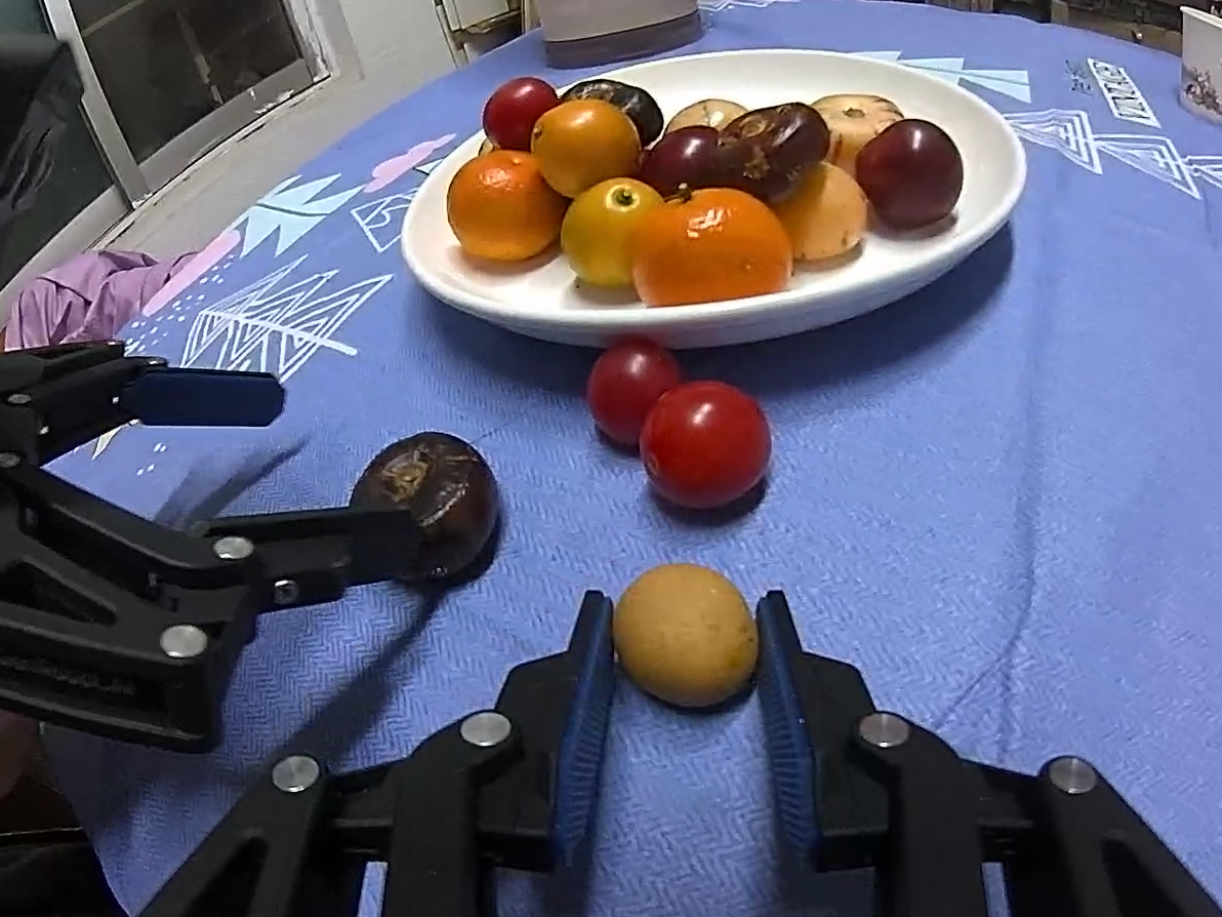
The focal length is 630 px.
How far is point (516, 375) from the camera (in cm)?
20.4
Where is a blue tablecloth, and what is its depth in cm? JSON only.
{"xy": [1153, 500], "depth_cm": 13.2}
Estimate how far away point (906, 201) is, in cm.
19.4
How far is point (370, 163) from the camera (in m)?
0.42
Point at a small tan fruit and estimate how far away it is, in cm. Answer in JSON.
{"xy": [684, 635], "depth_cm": 10.9}
